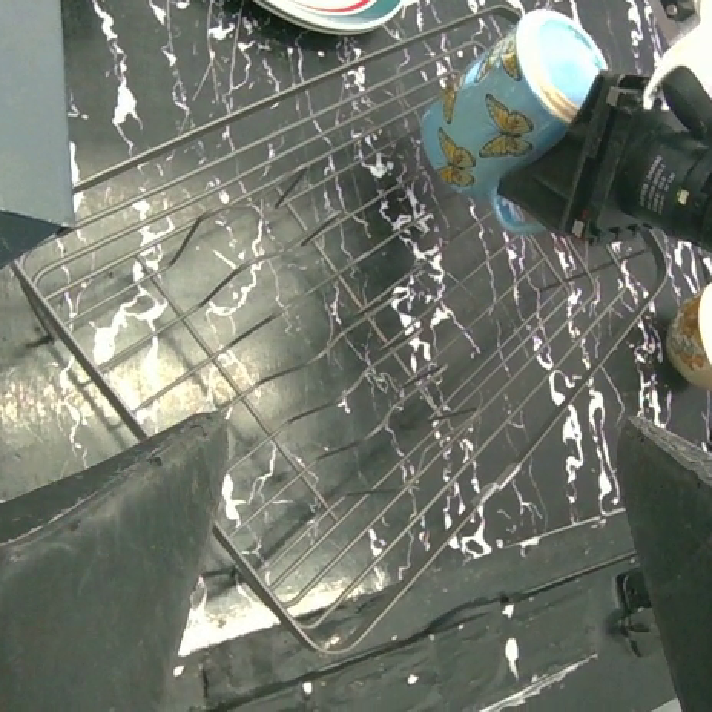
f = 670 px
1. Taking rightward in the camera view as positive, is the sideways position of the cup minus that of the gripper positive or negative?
Positive.
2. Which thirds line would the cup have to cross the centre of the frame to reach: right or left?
Left.
